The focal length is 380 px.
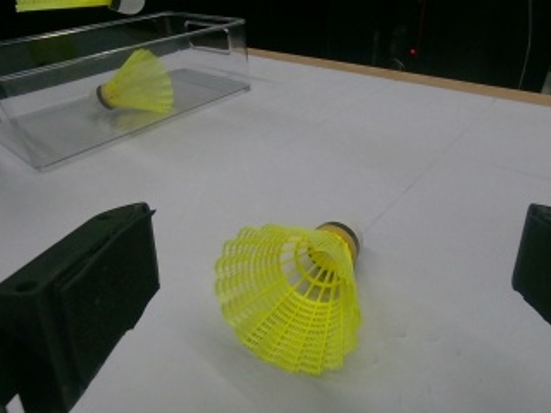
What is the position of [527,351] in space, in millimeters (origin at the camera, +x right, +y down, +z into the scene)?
(108, 63, 152)

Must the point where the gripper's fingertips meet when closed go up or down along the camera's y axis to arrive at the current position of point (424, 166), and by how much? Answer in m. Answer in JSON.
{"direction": "up", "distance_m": 0.038}

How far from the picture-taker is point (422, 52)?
1521 millimetres

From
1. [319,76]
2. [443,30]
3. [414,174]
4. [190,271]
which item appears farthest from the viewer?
[443,30]

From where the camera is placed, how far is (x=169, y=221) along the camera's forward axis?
25.1cm

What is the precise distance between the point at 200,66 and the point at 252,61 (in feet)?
0.639

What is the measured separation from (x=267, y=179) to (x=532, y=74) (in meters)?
1.392

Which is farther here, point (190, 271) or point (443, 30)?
point (443, 30)

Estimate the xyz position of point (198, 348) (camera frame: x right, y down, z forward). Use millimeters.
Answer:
(-34, 64, 171)

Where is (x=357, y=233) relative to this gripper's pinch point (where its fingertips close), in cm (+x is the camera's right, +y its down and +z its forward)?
(3.1, 0.9, 10.7)

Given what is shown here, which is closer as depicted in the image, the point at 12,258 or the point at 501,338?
the point at 501,338

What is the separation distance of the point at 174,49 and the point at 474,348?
1.127 ft

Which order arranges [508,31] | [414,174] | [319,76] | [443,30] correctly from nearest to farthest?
1. [414,174]
2. [319,76]
3. [508,31]
4. [443,30]

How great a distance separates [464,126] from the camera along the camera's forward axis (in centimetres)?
33.3

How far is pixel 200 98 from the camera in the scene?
412 mm

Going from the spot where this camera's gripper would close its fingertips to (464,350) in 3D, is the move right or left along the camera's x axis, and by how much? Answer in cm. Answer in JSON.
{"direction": "right", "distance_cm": 6.4}

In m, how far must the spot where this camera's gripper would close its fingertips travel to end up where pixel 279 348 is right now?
0.076

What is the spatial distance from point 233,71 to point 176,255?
27.0cm

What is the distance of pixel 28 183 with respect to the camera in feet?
1.011

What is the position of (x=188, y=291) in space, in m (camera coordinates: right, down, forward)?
(-0.045, 0.045, 0.199)

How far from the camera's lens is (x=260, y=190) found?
10.75 inches

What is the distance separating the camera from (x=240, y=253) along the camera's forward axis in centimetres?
16.2

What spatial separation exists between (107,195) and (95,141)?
0.089 m

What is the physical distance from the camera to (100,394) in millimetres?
157

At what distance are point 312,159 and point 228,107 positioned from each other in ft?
0.501

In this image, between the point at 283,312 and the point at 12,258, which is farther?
the point at 12,258

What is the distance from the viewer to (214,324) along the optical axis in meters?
0.181
